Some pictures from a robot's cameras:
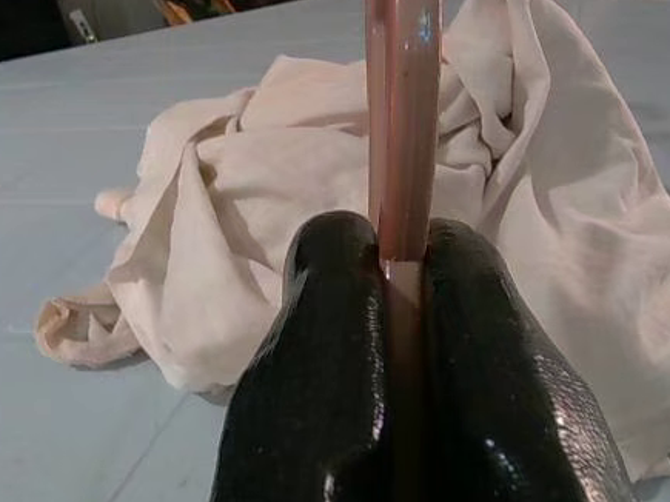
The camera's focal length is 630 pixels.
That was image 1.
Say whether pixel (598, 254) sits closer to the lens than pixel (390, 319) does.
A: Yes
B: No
B
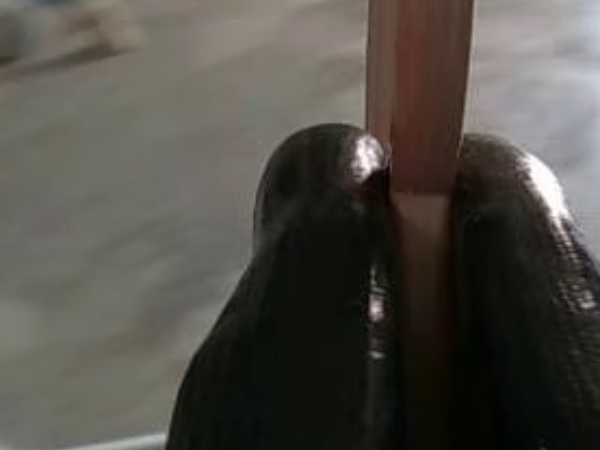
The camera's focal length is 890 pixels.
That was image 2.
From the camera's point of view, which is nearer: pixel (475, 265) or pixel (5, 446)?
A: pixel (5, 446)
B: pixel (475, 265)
B
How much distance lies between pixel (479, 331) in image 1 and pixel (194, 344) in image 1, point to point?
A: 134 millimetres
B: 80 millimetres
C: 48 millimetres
A
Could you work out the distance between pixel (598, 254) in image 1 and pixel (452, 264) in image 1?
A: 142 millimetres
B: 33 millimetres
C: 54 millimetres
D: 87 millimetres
A
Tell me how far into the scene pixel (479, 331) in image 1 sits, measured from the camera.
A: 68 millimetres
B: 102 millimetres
A
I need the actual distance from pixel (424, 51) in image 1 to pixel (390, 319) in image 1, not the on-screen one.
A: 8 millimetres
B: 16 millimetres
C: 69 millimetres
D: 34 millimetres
D
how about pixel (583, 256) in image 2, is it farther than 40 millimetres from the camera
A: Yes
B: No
A
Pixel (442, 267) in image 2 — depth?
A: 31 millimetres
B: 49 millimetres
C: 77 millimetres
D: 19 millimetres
C
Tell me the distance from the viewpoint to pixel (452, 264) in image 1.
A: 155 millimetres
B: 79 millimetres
B
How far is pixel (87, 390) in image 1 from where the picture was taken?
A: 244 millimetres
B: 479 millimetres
A
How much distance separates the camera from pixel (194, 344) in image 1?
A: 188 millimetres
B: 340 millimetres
A
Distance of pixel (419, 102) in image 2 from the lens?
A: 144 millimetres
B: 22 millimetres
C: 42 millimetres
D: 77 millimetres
D
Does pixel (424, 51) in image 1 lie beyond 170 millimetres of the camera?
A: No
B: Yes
A
